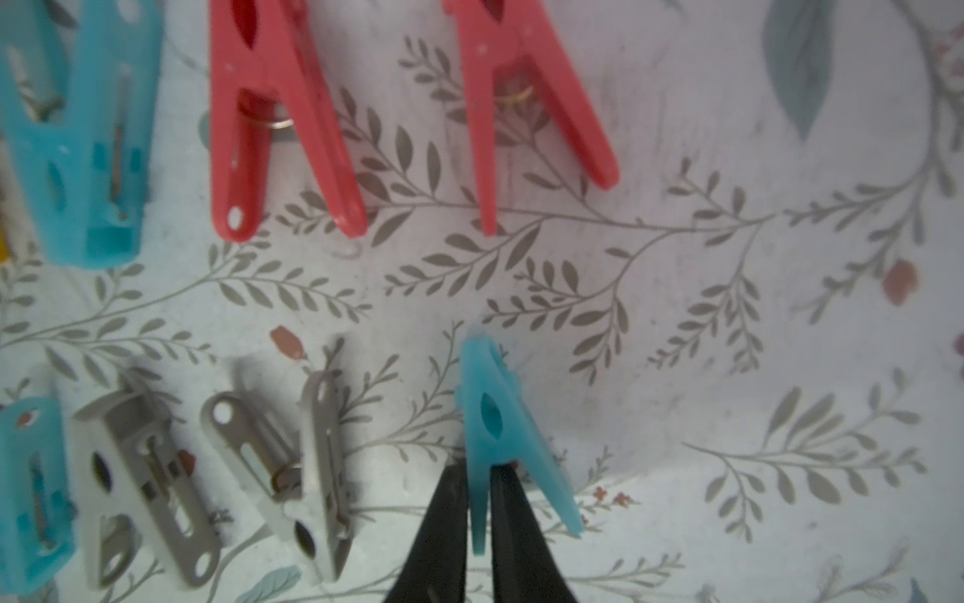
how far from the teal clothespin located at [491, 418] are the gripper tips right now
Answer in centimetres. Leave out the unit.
2.5
